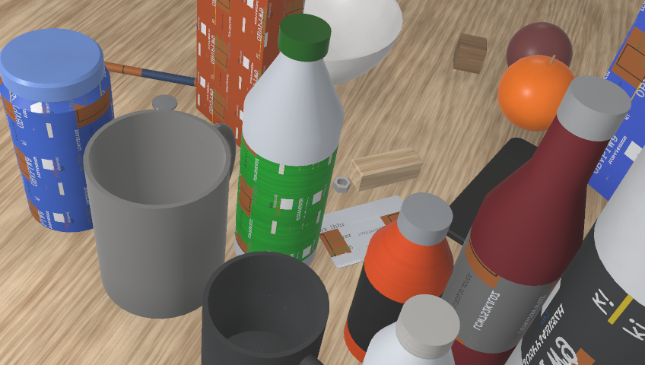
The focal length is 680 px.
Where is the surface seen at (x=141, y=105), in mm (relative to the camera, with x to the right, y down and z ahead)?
(-166, -71, 626)

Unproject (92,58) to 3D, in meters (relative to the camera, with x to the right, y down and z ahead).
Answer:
(-0.148, -0.079, 0.438)

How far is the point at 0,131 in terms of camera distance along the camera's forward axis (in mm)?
578

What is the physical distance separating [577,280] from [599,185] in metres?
0.272

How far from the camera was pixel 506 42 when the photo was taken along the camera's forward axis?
789 mm

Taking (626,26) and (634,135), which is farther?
(626,26)

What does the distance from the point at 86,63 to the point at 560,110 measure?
0.288 meters

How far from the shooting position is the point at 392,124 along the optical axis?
656 mm

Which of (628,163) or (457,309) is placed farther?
(628,163)

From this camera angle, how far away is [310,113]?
1.342 feet

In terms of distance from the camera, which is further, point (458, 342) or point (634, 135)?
point (634, 135)

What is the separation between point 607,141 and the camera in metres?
0.336

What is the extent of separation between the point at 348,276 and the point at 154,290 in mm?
149

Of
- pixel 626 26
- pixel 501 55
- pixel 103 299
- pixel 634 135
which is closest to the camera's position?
pixel 103 299

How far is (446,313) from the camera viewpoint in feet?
1.126

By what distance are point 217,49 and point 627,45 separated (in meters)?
0.334

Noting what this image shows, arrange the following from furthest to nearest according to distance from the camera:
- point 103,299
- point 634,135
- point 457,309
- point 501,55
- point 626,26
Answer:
point 626,26 → point 501,55 → point 634,135 → point 103,299 → point 457,309

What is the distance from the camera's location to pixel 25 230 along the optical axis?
511 millimetres

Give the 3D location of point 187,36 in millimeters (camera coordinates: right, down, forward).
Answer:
(-141, -153, 711)

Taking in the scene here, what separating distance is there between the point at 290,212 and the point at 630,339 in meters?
0.218

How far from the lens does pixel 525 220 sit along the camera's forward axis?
0.369 meters

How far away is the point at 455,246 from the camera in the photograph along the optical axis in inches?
21.96

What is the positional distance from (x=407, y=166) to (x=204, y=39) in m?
0.203
